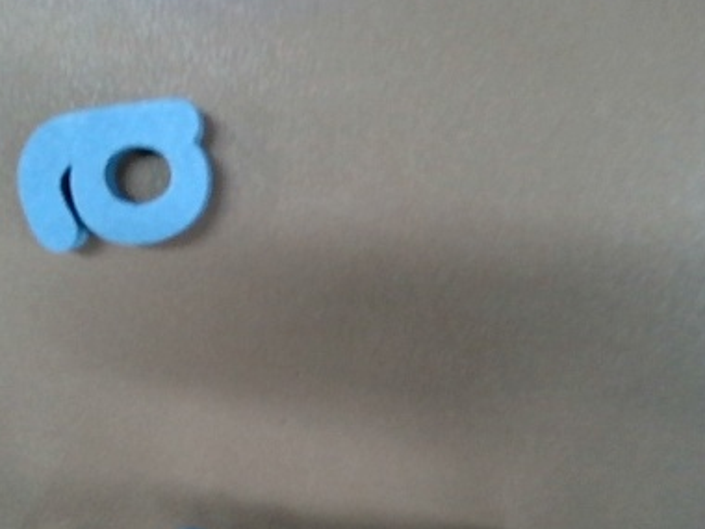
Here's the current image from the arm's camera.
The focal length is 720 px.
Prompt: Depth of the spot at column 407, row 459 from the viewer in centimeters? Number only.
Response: 13.7

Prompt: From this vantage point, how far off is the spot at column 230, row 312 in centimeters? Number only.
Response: 13.3

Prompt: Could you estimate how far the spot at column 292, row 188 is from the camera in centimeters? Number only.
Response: 13.1

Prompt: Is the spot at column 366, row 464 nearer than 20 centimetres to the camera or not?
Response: Yep

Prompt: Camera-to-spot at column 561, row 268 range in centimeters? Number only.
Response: 13.3

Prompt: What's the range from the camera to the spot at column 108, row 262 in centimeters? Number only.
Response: 13.1

